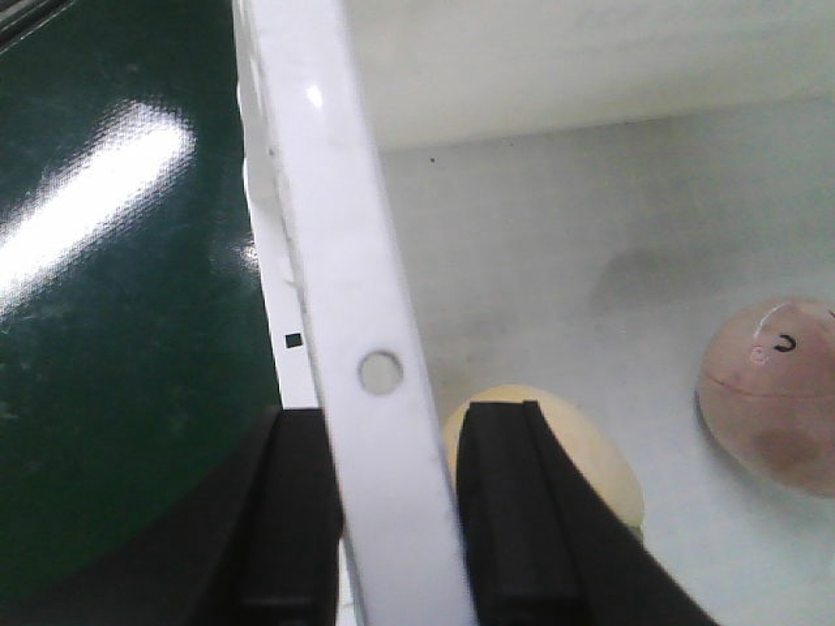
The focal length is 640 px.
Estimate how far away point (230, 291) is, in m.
0.321
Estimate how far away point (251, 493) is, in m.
0.084
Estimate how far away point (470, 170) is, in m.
0.350
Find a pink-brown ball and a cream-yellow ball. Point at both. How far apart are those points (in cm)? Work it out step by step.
Pink-brown ball: pixel (776, 403), depth ≈ 27.9 cm
Cream-yellow ball: pixel (594, 455), depth ≈ 25.5 cm
Gap in the image plane ≈ 8.7 cm
Depth gap = 27.9 − 25.5 = 2.4 cm
Total distance = √(gap in the image plane² + depth gap²) = √(8.7² + 2.4²) = 9.0 cm
